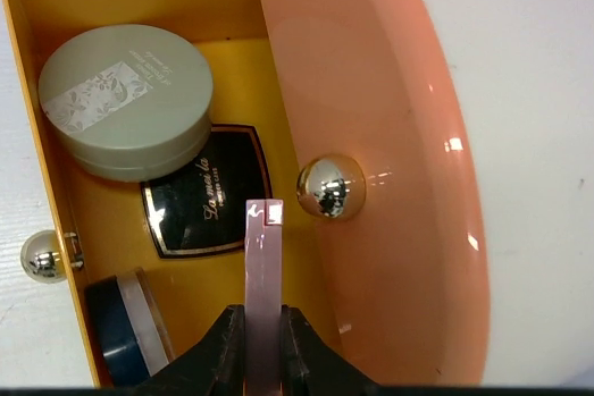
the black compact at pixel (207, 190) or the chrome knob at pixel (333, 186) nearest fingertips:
The chrome knob.
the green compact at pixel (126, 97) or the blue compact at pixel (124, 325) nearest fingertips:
The blue compact.
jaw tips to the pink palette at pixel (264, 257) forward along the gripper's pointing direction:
0.2 inches.
